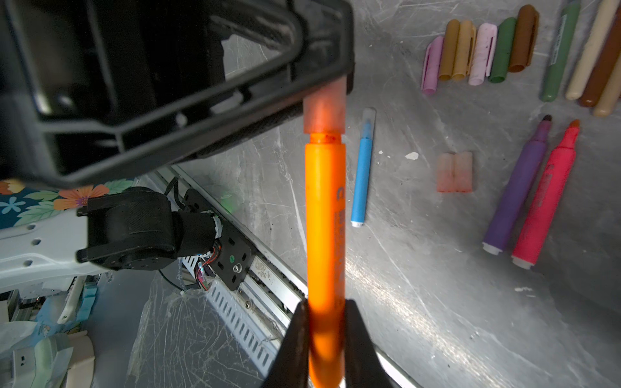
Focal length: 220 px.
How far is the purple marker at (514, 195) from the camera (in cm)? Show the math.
Actual size ≈ 12.4 cm
Edges: (490, 252), (549, 115)
Apparent size = √((549 − 490)² + (252 − 115)²) = 149 px
Distance = focal length × actual size / apparent size = 220 × 12.4 / 149 = 18.3 cm
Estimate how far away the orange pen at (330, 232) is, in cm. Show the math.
Actual size ≈ 1.3 cm
Edges: (306, 232), (344, 232)
Apparent size = 344 − 306 = 38 px
Distance = focal length × actual size / apparent size = 220 × 1.3 / 38 = 7.5 cm
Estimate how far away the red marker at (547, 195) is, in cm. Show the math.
Actual size ≈ 12.5 cm
Edges: (521, 266), (577, 120)
Apparent size = √((577 − 521)² + (266 − 120)²) = 156 px
Distance = focal length × actual size / apparent size = 220 × 12.5 / 156 = 17.6 cm
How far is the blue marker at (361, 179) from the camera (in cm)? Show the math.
Actual size ≈ 13.6 cm
Edges: (356, 227), (370, 108)
Apparent size = √((370 − 356)² + (227 − 108)²) = 120 px
Distance = focal length × actual size / apparent size = 220 × 13.6 / 120 = 24.9 cm
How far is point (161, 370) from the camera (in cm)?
37.5
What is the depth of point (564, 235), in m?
0.181
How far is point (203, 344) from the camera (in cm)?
34.0
